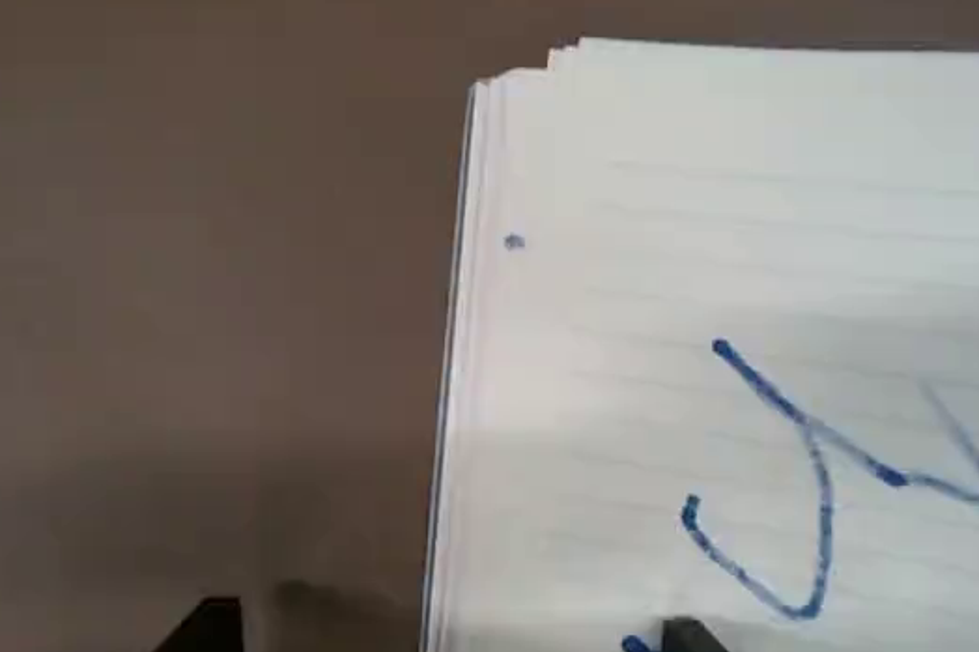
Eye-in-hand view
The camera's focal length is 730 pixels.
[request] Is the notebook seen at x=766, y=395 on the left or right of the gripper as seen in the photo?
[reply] Right, that's it.
